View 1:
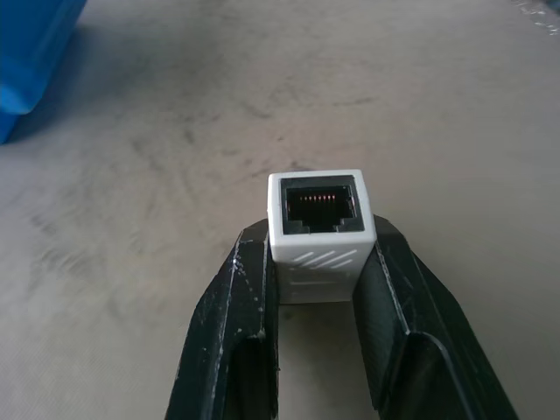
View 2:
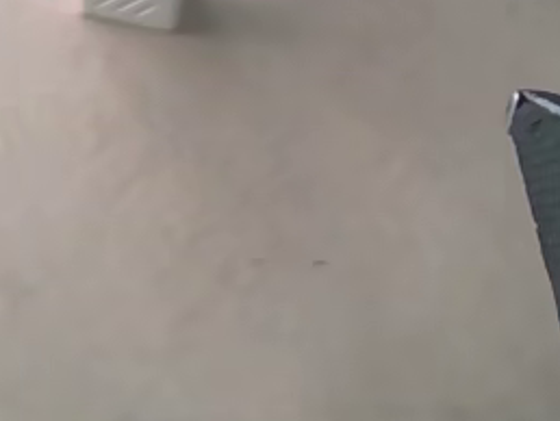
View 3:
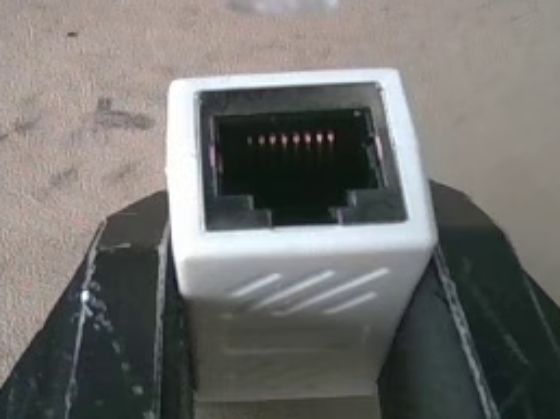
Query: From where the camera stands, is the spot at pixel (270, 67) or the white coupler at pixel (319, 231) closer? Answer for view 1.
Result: The white coupler at pixel (319, 231)
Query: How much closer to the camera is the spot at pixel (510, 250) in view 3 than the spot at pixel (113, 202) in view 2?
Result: 0.059 metres
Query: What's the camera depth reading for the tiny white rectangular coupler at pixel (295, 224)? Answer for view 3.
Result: 0.071 metres
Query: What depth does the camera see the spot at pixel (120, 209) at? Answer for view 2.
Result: 0.142 metres
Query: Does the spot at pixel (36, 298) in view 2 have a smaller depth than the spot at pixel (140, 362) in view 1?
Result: No
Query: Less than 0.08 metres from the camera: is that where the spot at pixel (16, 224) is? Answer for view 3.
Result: No
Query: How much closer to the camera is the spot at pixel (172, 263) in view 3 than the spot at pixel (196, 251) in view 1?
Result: 0.021 metres
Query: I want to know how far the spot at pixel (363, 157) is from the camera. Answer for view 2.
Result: 0.153 metres
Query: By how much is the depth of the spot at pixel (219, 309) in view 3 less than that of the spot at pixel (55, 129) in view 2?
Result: 0.068 metres
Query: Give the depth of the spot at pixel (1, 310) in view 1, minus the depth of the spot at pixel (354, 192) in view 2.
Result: -0.061 metres
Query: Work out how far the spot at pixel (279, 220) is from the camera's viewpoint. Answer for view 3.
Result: 0.072 metres
